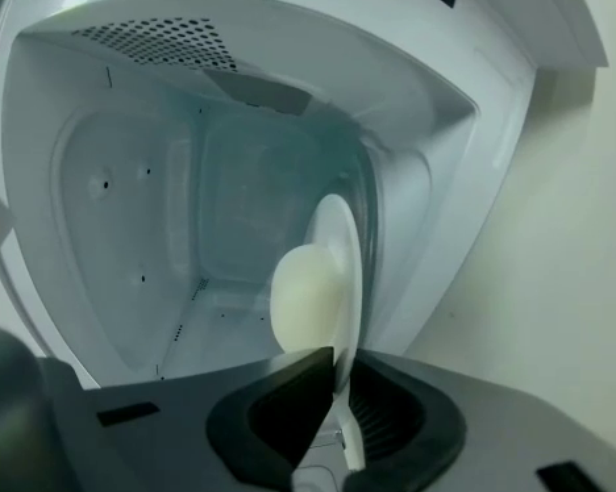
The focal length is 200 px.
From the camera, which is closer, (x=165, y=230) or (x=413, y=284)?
(x=413, y=284)

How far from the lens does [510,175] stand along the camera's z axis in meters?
0.07

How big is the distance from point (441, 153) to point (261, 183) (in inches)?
10.65

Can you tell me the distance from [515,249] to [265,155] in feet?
0.99

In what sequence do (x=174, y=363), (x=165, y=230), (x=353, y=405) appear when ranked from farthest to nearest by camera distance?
(x=165, y=230) > (x=174, y=363) > (x=353, y=405)

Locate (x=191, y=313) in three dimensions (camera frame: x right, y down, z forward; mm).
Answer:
(-184, 102, 288)

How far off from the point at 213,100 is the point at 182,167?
0.307ft

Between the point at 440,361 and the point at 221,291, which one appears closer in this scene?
the point at 440,361

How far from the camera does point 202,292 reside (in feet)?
1.09

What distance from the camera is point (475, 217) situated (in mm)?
68

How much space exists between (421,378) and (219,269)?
364 mm

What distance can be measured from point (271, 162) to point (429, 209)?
0.852ft

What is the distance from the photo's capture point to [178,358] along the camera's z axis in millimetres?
215

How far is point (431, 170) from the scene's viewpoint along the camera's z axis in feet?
0.24

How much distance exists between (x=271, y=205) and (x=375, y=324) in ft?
0.85

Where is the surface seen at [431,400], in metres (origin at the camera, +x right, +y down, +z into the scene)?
(0.039, 0.052, 0.047)

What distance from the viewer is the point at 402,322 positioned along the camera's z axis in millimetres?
96

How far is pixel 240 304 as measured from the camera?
1.136ft

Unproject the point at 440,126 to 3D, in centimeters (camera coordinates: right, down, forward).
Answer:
(5.3, -5.2, 6.5)

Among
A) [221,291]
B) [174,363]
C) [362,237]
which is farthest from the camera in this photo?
[221,291]

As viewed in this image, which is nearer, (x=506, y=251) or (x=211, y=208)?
(x=506, y=251)

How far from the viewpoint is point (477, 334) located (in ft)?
0.25

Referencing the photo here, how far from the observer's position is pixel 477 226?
0.231ft
